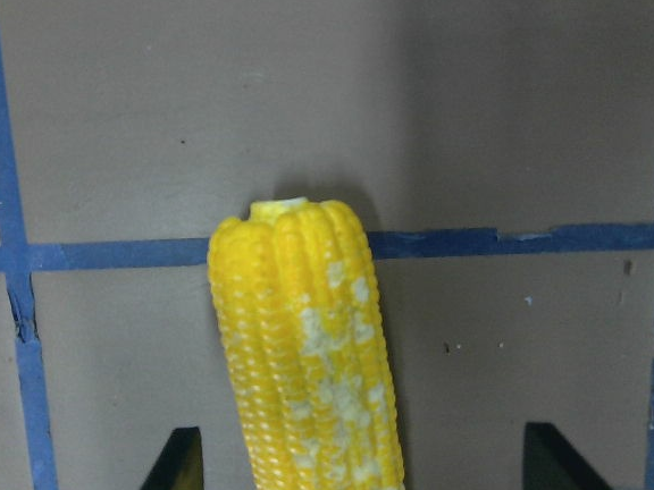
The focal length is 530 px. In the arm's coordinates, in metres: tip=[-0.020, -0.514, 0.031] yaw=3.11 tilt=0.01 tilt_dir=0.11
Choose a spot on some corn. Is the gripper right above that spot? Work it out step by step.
Corn: pixel (295, 295)
Where the gripper would land: (358, 437)
Offset right in the image ≈ -0.017 m
Offset up in the image ≈ 0.046 m
Image right, in the arm's axes = (cos(yaw), sin(yaw)) = (cos(3.11), sin(3.11)) = (-1.000, 0.032)
Image up, in the arm's axes = (-sin(yaw), cos(yaw)) = (-0.032, -1.000)
Move = offset right * image right + offset up * image up = -0.017 * (-1.000, 0.032) + 0.046 * (-0.032, -1.000) = (0.016, -0.047) m
New position = tip + move = (-0.020, -0.514) + (0.016, -0.047) = (-0.004, -0.561) m
Length of the move = sqrt(0.016^2 + (-0.047)^2) = 0.050 m
Lined up (within 0.02 m)? 0.050 >= 0.02, so no
